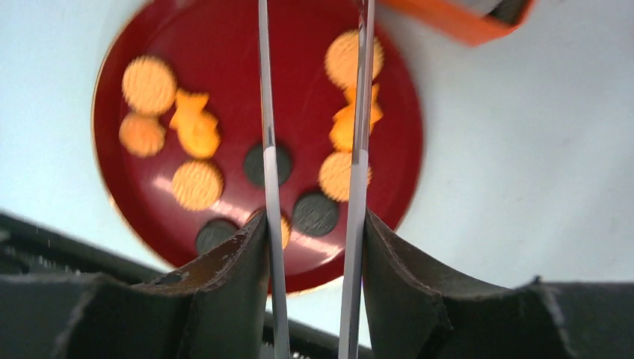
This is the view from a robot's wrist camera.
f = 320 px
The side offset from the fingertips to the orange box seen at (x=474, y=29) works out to 12 centimetres right.
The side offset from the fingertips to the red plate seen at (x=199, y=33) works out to 11 centimetres left.
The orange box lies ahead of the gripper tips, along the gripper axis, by 17 centimetres.
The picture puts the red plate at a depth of 29 centimetres.
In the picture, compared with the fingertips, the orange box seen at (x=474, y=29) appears higher.
